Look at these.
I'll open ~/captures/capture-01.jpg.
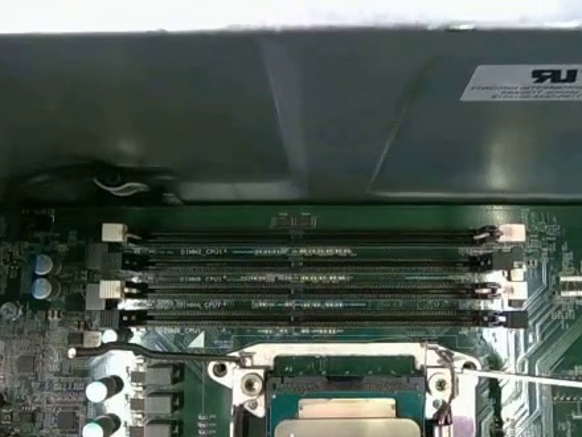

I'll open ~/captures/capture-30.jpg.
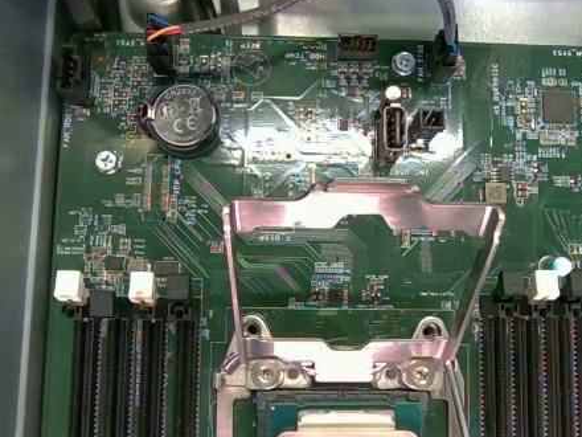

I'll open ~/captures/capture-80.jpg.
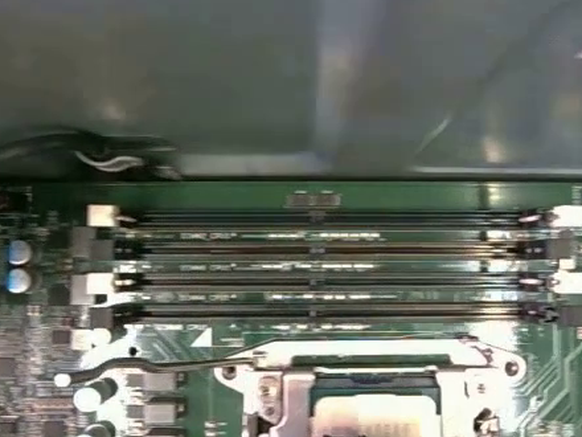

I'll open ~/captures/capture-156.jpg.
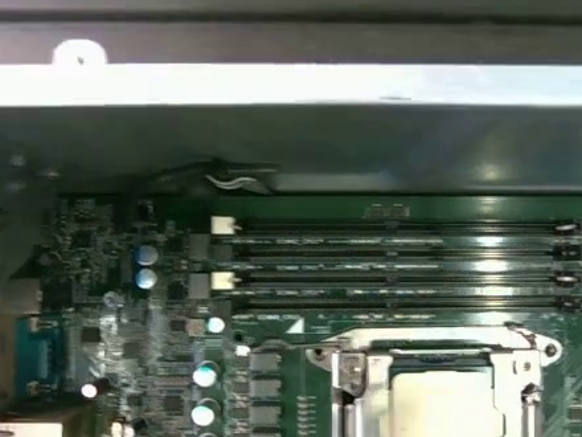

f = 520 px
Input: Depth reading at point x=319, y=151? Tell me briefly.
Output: Along the camera's viewing axis, point x=319, y=151 is 15.6 cm out.
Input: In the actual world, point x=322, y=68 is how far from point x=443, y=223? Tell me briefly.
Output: The distance from point x=322, y=68 to point x=443, y=223 is 15.8 cm.
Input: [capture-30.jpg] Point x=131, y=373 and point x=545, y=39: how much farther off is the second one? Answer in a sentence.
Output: With point x=131, y=373 set to zero depth, point x=545, y=39 sits at 3.3 cm.
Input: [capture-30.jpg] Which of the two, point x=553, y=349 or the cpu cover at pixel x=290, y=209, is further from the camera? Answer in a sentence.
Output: Comparing how far point x=553, y=349 and the cpu cover at pixel x=290, y=209 are from the camera, the farther is point x=553, y=349.
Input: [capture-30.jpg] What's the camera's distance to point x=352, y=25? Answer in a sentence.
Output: Seen from the camera, point x=352, y=25 lies at a depth of 19.2 cm.
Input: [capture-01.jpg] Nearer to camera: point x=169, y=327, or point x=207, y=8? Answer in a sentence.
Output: Between point x=207, y=8 and point x=169, y=327, the nearer to the camera turns out to be point x=207, y=8.
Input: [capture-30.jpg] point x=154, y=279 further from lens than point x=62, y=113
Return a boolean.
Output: False
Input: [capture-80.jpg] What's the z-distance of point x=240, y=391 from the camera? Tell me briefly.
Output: The distance between the lens and point x=240, y=391 is 17.0 cm.
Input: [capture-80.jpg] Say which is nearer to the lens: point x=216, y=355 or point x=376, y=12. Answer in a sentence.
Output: Of point x=216, y=355 and point x=376, y=12, the camera is closer to point x=376, y=12.
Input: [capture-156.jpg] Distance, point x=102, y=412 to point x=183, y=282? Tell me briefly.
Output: The 3D distance between point x=102, y=412 and point x=183, y=282 comes to 6.1 cm.
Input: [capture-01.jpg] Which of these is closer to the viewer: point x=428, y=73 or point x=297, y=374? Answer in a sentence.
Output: In the depth comparison of point x=428, y=73 and point x=297, y=374, the closer one is point x=428, y=73.
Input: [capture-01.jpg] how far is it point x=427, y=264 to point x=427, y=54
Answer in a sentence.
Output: Measured in 3D, the distance from point x=427, y=264 to point x=427, y=54 is 12.1 cm.
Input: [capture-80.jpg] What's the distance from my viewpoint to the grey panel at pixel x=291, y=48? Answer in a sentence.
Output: The z-distance from the camera to the grey panel at pixel x=291, y=48 is 8.5 cm.
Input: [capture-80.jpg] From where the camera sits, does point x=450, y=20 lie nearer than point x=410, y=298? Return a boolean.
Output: True
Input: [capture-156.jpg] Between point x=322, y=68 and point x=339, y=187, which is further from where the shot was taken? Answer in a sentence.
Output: Comparing how far point x=339, y=187 and point x=322, y=68 are from the camera, the farther is point x=339, y=187.
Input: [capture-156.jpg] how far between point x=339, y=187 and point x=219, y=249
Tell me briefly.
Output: Point x=339, y=187 and point x=219, y=249 sit about 5.1 cm from each other.
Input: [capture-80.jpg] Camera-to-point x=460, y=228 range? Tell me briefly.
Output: Looking through the camera, point x=460, y=228 is about 17.2 cm away.
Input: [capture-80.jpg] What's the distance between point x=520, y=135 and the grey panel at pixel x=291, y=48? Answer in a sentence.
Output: The estimated distance from the grey panel at pixel x=291, y=48 to point x=520, y=135 is 7.1 cm.
